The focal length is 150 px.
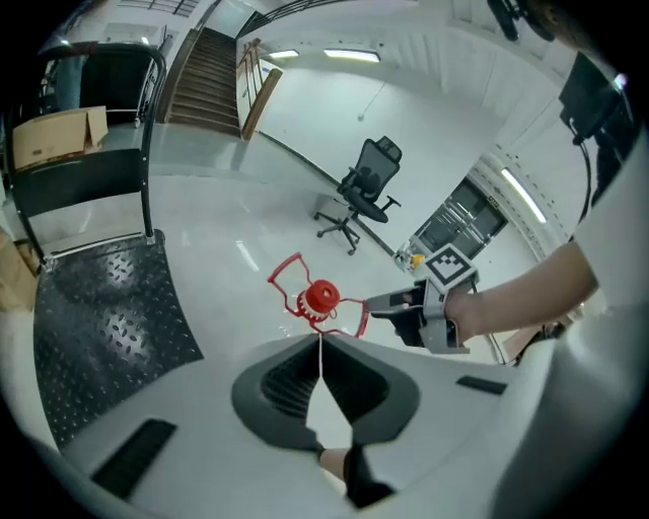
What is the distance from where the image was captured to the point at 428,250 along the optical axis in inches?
153.15

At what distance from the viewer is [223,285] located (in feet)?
2.268

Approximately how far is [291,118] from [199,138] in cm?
268.7

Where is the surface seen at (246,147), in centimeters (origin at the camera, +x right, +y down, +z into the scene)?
(-100.0, -151.0, 170.0)

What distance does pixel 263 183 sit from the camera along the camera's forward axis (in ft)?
3.522

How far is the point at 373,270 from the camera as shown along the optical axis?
168.3 centimetres

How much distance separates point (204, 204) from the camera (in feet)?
2.770

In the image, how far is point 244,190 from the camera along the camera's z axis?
3.280ft

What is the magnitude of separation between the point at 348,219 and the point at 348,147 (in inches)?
67.56

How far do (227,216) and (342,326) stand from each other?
3.654 feet

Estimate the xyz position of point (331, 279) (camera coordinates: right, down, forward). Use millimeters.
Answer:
(78, 159, 1175)

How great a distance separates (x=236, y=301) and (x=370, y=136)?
2927 millimetres

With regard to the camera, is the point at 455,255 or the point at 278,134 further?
the point at 278,134

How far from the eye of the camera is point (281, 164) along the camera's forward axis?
182.3 centimetres

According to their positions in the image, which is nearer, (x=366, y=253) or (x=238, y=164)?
(x=238, y=164)

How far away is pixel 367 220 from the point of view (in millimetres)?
2482

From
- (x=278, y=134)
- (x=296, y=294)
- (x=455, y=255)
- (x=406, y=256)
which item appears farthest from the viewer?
(x=278, y=134)
